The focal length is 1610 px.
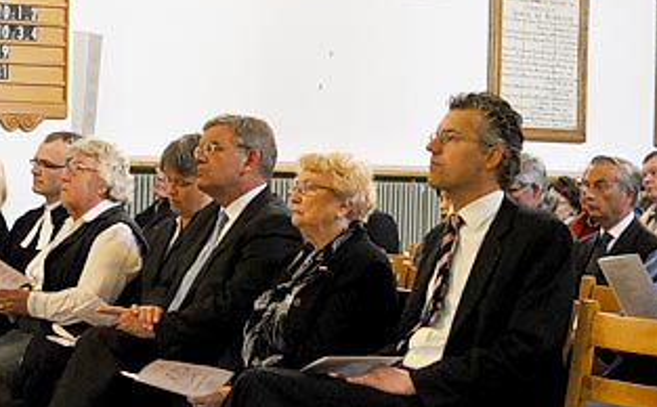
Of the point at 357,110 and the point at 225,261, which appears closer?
the point at 225,261

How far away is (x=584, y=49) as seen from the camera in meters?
9.96

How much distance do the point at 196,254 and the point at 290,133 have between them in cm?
470

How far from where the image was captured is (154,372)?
12.0 ft

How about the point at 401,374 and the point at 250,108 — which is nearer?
the point at 401,374

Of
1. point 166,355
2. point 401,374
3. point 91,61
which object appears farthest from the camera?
point 91,61

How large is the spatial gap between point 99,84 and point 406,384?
5.47m

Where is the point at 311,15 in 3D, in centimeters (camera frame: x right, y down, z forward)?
(-10, -106, 920)

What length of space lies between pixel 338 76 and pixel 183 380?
5.76m

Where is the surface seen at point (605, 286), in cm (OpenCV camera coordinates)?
(80, 24, 466)

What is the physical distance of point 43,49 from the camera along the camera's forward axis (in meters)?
8.40

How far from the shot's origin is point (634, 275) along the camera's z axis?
3566 mm

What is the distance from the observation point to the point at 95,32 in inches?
338

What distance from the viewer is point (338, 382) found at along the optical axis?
341cm

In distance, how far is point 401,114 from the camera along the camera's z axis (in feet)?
31.0

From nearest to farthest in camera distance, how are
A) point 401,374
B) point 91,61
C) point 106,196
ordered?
point 401,374, point 106,196, point 91,61

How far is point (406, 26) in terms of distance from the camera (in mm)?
9434

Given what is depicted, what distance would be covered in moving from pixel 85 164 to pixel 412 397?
191cm

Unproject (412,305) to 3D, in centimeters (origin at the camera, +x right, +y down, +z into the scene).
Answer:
(20, 24, 379)

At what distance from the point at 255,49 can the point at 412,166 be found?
1.19m

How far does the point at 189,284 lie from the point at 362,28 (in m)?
5.13

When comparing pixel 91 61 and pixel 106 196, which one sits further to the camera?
pixel 91 61

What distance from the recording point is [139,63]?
8717 mm
